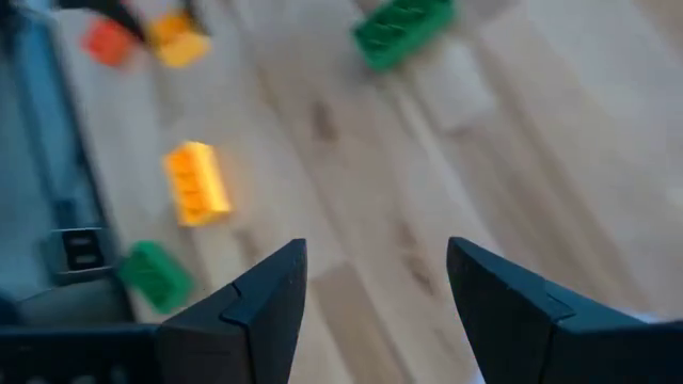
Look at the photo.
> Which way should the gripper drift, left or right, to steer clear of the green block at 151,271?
right
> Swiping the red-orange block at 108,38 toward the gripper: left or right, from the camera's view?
right
